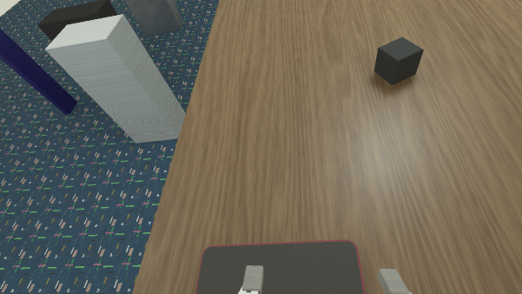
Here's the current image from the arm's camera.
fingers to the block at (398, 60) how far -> approx. 30.5 centimetres
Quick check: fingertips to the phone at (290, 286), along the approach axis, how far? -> approx. 6.8 centimetres
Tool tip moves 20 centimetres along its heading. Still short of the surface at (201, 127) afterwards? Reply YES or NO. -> YES
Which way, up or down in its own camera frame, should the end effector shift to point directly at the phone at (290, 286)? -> down
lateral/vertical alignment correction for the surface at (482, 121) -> right 21.8 centimetres, then up 5.2 centimetres
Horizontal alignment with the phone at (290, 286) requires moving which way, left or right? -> left
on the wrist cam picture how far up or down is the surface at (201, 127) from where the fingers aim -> up 3.0 centimetres
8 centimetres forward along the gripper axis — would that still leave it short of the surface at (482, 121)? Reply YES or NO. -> YES
